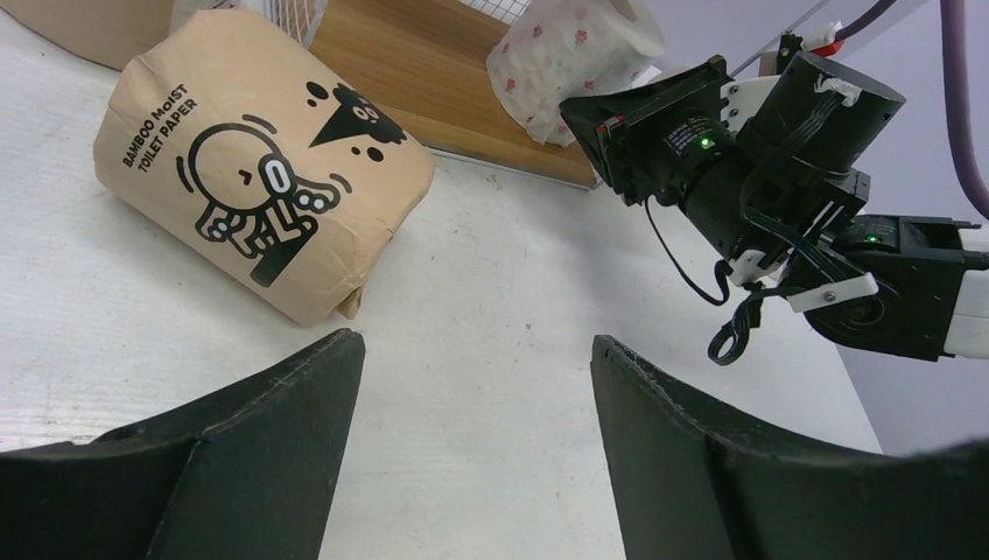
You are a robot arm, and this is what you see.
Operator: How much reach is still needed along the approach axis to get level with the tan roll at (262, 175), in centimetres?
Robot: 7.4 centimetres.
Operator: Which direction, left or right, aligns the end effector with the tan roll at (262, 175)?
Robot: Left.
